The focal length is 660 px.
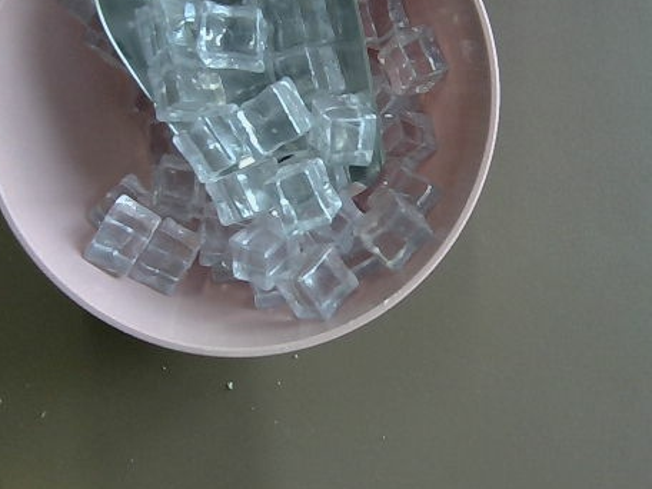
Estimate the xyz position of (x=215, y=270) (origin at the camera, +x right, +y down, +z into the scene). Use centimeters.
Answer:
(-4.9, 1.2, 29.6)

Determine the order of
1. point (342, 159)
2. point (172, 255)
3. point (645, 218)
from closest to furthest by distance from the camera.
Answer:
point (342, 159) → point (172, 255) → point (645, 218)

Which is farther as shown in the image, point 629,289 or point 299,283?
point 629,289

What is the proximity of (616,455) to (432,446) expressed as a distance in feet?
0.303

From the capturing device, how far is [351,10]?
9.53 inches

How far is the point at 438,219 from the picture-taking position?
257 mm

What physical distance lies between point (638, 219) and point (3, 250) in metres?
0.327

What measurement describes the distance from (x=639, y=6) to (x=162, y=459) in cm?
33.4

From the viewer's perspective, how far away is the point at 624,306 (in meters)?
0.329

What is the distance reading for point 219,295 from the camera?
11.60 inches

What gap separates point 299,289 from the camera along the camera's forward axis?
0.259m

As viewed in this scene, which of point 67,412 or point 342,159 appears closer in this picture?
point 342,159

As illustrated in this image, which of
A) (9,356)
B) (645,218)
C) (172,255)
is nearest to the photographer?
(172,255)

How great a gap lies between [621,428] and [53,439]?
28.7cm

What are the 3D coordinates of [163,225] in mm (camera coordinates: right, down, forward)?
(-69, -8, 283)

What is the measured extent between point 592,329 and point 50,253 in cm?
25.3

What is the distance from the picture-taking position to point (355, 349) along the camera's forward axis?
1.102 feet

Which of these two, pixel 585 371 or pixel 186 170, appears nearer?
pixel 186 170

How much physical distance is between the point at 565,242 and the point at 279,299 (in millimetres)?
152

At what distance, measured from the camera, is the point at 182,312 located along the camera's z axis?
0.908 ft

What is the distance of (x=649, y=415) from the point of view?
330 mm

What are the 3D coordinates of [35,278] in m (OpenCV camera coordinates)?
(-0.152, 0.017, 0.349)

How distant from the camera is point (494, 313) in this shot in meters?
0.332
